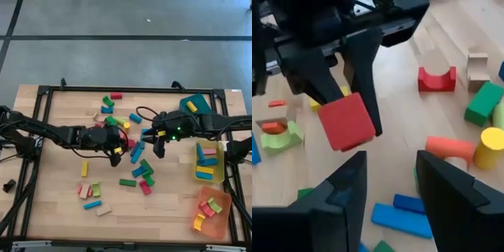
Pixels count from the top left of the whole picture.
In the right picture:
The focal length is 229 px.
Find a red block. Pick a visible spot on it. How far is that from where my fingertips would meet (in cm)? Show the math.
Where the fingertips would meet: pixel (389, 164), depth ≈ 10.9 cm
Red block: pixel (348, 122), depth ≈ 14.6 cm
Forward = object depth - fingertip depth = 14.6 - 10.9 = 3.7 cm
Right of the fingertips ≈ -2.3 cm
Down from the fingertips ≈ -2.0 cm
Total distance = sqrt(forward^2 + right^2 + down^2) = sqrt(3.7^2 + (-2.3)^2 + (-2.0)^2) = 4.8 cm
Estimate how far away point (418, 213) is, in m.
0.280
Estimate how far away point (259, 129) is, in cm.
43.6
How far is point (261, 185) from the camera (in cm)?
36.9
